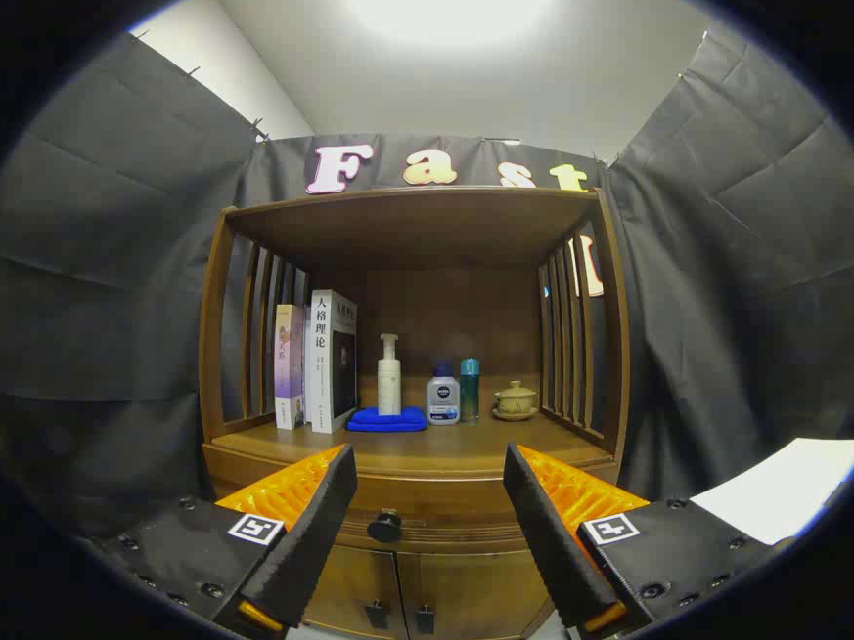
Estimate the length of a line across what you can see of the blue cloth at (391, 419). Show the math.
Physical size ≈ 12.5 cm
Edges: (350, 419), (425, 419)
Apparent size = 425 − 350 = 75 px
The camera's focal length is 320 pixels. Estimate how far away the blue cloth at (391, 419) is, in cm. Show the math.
Depth = focal length × physical size / apparent size = 320 × 12.5 / 75 = 53.3 cm
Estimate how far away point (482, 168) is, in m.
1.313
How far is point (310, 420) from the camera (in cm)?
51.3
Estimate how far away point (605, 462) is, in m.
0.313
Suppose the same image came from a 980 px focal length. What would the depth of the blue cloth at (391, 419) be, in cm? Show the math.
Depth = focal length × physical size / apparent size = 980 × 12.5 / 75 = 163.3 cm
